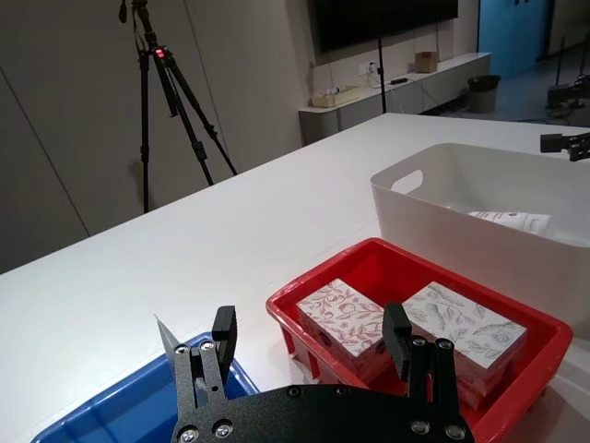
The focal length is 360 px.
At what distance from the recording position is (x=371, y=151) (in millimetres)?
880

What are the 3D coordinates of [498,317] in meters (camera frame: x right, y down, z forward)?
(0.178, 0.080, 0.314)

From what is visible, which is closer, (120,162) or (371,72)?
(120,162)

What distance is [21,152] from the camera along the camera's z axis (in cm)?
161.8

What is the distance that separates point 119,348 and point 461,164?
0.593 metres

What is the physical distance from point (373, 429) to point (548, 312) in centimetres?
34.5

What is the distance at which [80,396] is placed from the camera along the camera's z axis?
1.405 ft

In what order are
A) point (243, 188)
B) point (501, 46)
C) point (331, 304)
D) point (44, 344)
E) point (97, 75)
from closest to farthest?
point (331, 304) → point (44, 344) → point (243, 188) → point (97, 75) → point (501, 46)

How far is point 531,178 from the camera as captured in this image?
0.516 metres

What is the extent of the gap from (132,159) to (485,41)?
3.468 m

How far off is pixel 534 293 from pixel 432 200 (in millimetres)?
273

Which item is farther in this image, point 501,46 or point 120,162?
point 501,46

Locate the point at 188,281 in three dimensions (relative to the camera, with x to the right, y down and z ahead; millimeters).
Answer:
(-170, 88, 578)

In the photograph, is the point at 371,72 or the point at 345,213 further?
the point at 371,72

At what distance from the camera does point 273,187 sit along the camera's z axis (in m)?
0.798

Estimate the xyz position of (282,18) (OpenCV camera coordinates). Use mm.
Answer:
(-76, -1278, 2225)

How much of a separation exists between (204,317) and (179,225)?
0.292m

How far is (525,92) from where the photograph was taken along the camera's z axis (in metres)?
3.392

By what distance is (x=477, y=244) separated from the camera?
403 mm

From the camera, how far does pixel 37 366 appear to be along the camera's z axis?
1.592 ft

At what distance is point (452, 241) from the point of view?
16.99 inches

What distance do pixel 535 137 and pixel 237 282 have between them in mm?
773

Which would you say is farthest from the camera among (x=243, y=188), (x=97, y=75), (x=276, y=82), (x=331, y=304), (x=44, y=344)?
(x=276, y=82)
